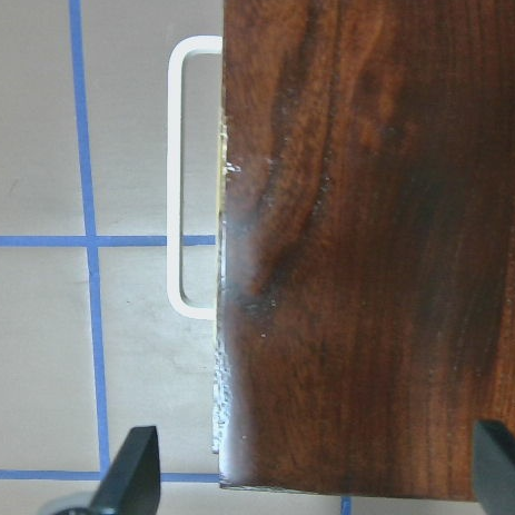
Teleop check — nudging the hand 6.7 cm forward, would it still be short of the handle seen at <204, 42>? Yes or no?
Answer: yes
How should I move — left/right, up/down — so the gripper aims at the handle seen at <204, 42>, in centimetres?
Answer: left 5.2 cm, up 15.9 cm
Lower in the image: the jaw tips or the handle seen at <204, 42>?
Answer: the jaw tips
